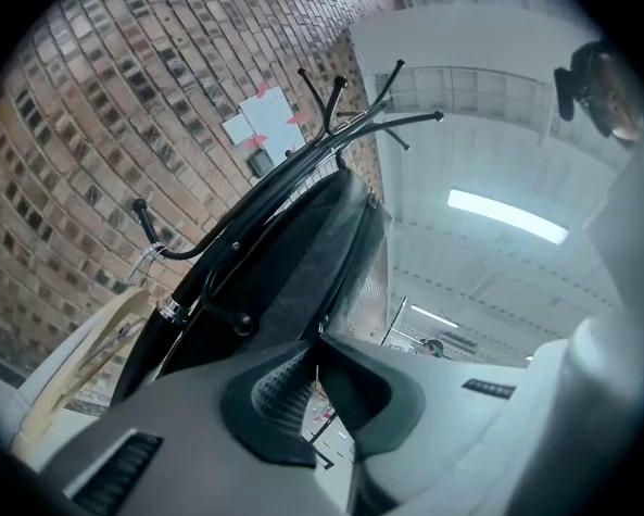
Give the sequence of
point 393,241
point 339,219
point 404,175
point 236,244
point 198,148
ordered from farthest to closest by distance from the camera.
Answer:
1. point 393,241
2. point 404,175
3. point 198,148
4. point 236,244
5. point 339,219

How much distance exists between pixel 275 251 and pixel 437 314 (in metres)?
4.69

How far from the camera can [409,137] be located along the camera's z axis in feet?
4.29

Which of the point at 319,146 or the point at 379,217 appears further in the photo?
the point at 319,146

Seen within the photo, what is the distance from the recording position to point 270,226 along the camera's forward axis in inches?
7.10

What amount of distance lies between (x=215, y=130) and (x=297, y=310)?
2.035 ft

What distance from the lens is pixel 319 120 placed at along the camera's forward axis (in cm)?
68.6

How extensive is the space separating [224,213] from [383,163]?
1.46m

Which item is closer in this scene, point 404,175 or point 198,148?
point 198,148

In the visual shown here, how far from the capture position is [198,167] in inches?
15.96

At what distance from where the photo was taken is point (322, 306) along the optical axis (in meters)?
0.13

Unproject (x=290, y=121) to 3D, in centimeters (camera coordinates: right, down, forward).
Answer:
(-12.9, -58.8, 57.6)

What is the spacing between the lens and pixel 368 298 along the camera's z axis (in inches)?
94.81

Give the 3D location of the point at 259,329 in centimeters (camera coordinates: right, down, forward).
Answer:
(-5.3, 6.2, 12.8)

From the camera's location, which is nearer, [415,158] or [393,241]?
[415,158]

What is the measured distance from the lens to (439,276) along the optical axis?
8.705ft

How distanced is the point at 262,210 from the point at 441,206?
2182 millimetres

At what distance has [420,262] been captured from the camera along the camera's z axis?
8.849 feet

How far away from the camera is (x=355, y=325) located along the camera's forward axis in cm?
235.2

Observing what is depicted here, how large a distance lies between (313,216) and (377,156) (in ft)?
4.75

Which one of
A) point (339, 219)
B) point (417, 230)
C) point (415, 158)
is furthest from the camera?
point (417, 230)

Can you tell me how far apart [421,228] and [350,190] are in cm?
243.4

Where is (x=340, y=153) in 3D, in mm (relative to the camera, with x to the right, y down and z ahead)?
(40, -216, 307)
